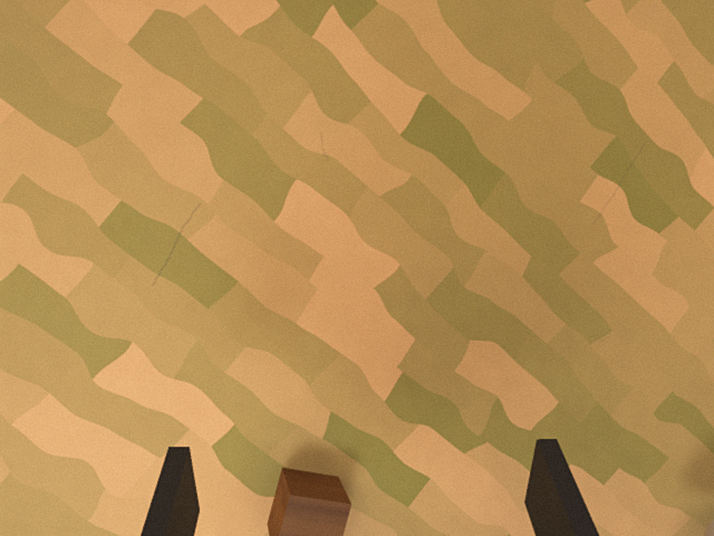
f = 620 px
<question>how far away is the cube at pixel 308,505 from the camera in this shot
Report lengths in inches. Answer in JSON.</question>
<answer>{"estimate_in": 6.9}</answer>
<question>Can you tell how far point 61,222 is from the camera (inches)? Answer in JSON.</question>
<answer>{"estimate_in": 6.6}</answer>
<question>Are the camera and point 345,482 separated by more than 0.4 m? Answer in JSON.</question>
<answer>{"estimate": false}</answer>
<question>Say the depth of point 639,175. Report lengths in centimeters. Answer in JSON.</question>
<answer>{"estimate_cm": 20.9}</answer>
